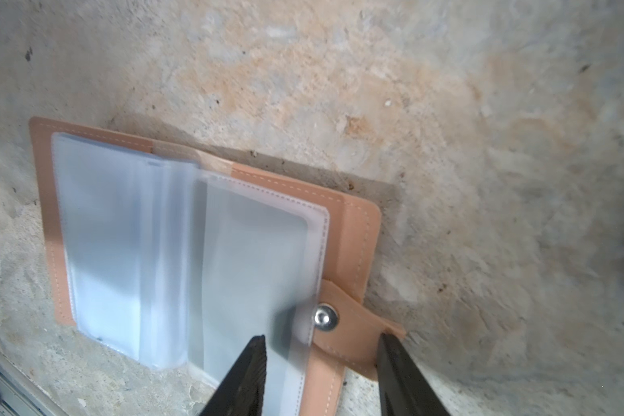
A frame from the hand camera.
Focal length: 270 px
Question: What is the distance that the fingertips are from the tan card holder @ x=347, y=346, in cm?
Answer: 1.0

